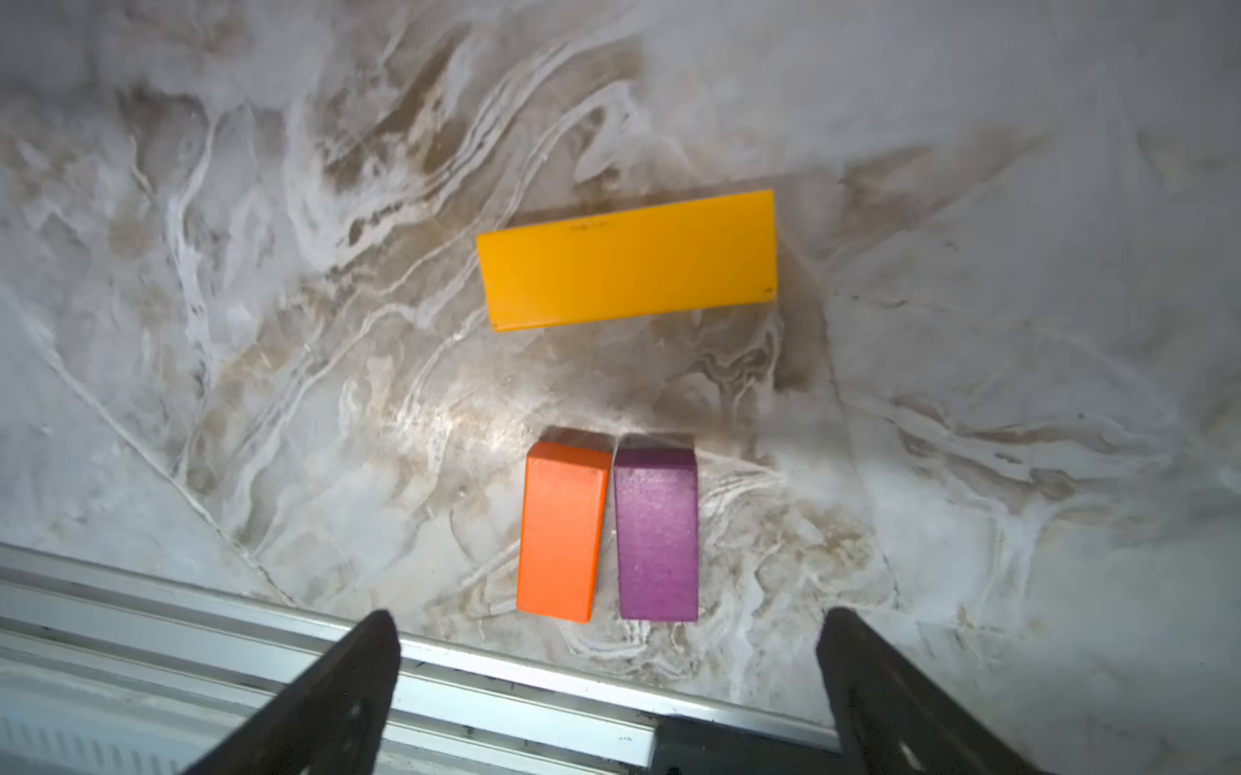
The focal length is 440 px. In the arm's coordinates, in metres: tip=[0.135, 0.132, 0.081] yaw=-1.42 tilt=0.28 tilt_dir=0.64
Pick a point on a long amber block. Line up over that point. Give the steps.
Long amber block: at (629, 258)
Where the gripper would land: (636, 500)
Gap right in the image ≈ -0.004 m
Gap up in the image ≈ 0.075 m
Image right, in the arm's axes = (cos(yaw), sin(yaw)) = (cos(-1.42), sin(-1.42)) = (0.150, -0.989)
Image up, in the arm's axes = (-sin(yaw), cos(yaw)) = (0.989, 0.150)
Move = gap right * image right + gap up * image up = -0.004 * (0.150, -0.989) + 0.075 * (0.989, 0.150) = (0.074, 0.015) m
Goal = tip + move = (0.135, 0.132) + (0.074, 0.015) = (0.209, 0.147) m
Distance to move = sqrt(0.074^2 + 0.015^2) = 0.076 m
Lined up already (within 0.02 m)? 0.076 >= 0.02, so no
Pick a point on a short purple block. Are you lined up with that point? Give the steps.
Short purple block: at (658, 533)
Where the gripper would land: (636, 500)
Gap right in the image ≈ 0.008 m
Gap up in the image ≈ -0.011 m
Image right, in the arm's axes = (cos(yaw), sin(yaw)) = (cos(-1.42), sin(-1.42)) = (0.150, -0.989)
Image up, in the arm's axes = (-sin(yaw), cos(yaw)) = (0.989, 0.150)
Move = gap right * image right + gap up * image up = 0.008 * (0.150, -0.989) + (-0.011) * (0.989, 0.150) = (-0.010, -0.010) m
Goal = tip + move = (0.135, 0.132) + (-0.010, -0.010) = (0.125, 0.122) m
Distance to move = sqrt((-0.010)^2 + (-0.010)^2) = 0.014 m
Lined up (within 0.02 m)? 0.014 < 0.02, so yes
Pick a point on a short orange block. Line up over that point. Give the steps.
Short orange block: at (560, 530)
Where the gripper would land: (636, 500)
Gap right in the image ≈ -0.027 m
Gap up in the image ≈ -0.013 m
Image right, in the arm's axes = (cos(yaw), sin(yaw)) = (cos(-1.42), sin(-1.42)) = (0.150, -0.989)
Image up, in the arm's axes = (-sin(yaw), cos(yaw)) = (0.989, 0.150)
Move = gap right * image right + gap up * image up = -0.027 * (0.150, -0.989) + (-0.013) * (0.989, 0.150) = (-0.017, 0.025) m
Goal = tip + move = (0.135, 0.132) + (-0.017, 0.025) = (0.118, 0.157) m
Distance to move = sqrt((-0.017)^2 + 0.025^2) = 0.030 m
Lined up already (within 0.02 m)? 0.030 >= 0.02, so no
